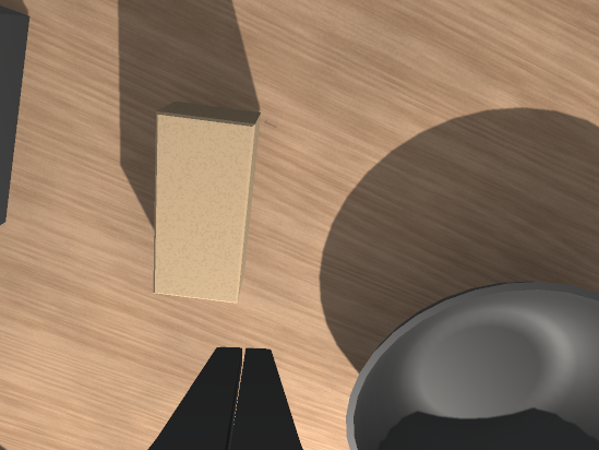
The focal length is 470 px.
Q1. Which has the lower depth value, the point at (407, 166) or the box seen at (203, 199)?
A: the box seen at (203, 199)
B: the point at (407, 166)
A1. A

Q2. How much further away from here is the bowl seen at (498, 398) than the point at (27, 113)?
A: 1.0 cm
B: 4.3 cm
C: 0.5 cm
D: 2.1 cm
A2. B

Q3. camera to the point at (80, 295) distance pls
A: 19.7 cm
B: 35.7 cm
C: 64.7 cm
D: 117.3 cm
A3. A

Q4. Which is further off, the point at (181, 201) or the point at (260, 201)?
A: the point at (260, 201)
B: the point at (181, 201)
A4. A

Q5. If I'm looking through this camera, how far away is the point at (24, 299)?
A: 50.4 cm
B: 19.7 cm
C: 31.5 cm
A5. B

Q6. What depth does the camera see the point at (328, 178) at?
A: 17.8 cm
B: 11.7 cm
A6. A

